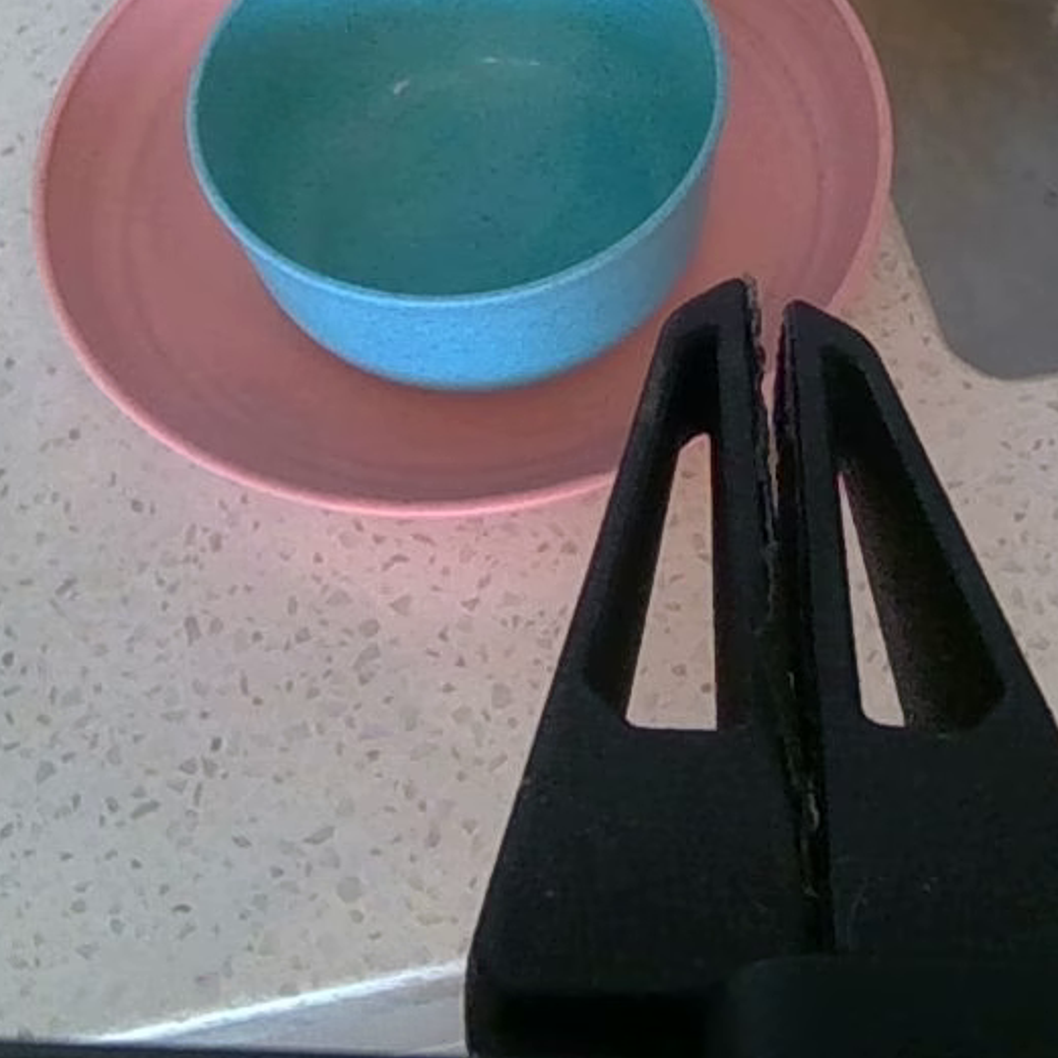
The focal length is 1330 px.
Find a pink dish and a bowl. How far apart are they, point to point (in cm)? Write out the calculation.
Pink dish: pixel (354, 441), depth ≈ 27.0 cm
Bowl: pixel (464, 65), depth ≈ 31.9 cm
Offset in the image plane ≈ 8.9 cm
Depth offset = 31.9 − 27.0 = 4.9 cm
Distance = √(offset in the image plane² + depth offset²) = √(8.9² + 4.9²) = 10.2 cm
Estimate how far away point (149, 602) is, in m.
0.268
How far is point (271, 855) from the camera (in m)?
0.242
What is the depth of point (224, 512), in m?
0.278
